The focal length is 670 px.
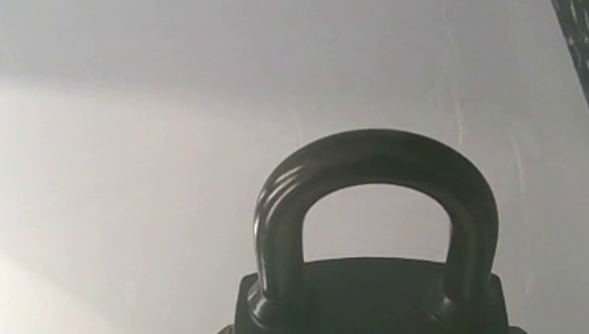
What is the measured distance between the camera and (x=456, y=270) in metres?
0.12

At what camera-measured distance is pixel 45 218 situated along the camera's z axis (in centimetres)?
81.9

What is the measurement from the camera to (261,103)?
81.2cm

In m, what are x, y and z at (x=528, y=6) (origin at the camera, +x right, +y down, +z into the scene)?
(0.283, -0.193, 0.799)

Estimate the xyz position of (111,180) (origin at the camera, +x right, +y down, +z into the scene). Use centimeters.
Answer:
(-21.1, 1.8, 81.7)

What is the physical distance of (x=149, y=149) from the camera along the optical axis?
81.7 centimetres

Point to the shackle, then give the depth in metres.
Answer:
(375, 207), 0.803 metres

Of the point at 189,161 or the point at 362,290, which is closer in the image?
the point at 362,290

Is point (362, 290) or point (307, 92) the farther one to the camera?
point (307, 92)

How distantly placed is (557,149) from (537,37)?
5.40 inches

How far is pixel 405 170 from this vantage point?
0.372ft

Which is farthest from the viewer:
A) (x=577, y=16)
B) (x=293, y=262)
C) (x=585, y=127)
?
(x=585, y=127)

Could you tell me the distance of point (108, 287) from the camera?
804mm

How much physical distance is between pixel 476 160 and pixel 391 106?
0.12 m

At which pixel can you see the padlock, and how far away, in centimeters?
(375, 299), 13.4 centimeters

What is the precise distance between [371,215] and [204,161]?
0.21 m

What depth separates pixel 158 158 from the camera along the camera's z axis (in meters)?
0.81

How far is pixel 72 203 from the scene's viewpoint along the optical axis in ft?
2.69

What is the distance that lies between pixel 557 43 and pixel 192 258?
49.4cm
